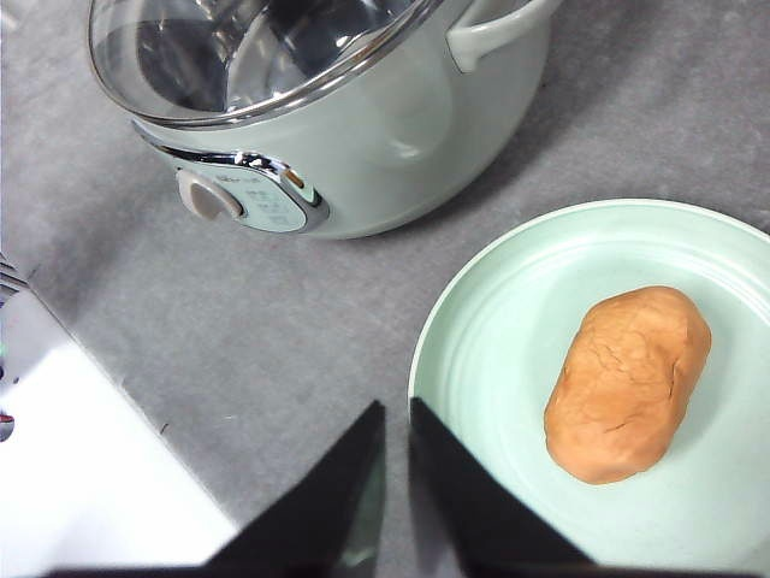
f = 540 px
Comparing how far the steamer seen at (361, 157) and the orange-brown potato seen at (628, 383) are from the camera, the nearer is the orange-brown potato.
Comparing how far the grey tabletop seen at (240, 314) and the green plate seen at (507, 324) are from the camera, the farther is the grey tabletop.
